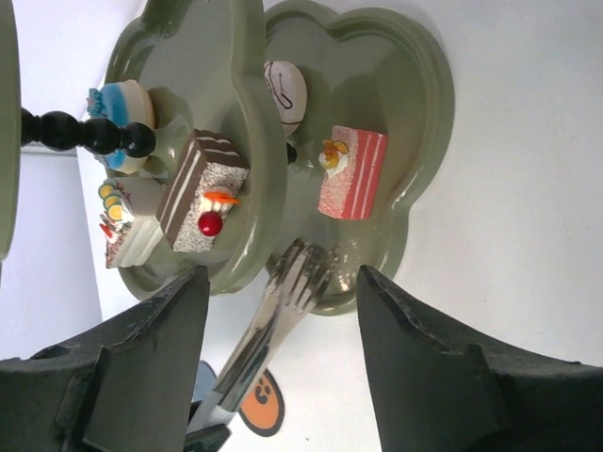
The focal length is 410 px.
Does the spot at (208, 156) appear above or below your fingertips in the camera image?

In the camera image, the spot at (208, 156) is above the fingertips.

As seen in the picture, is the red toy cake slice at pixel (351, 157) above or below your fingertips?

The red toy cake slice at pixel (351, 157) appears above the fingertips in the picture.

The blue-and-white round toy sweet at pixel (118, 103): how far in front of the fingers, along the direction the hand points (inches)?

Estimated 6.4 inches.

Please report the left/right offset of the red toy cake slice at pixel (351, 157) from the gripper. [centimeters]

Estimate: 4.7 centimeters to the right.

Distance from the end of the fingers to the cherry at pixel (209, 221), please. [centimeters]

Around 7.7 centimeters to the cherry at pixel (209, 221).

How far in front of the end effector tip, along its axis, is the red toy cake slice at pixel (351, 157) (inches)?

5.3 inches or so.

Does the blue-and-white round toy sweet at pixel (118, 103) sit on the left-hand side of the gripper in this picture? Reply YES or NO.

YES

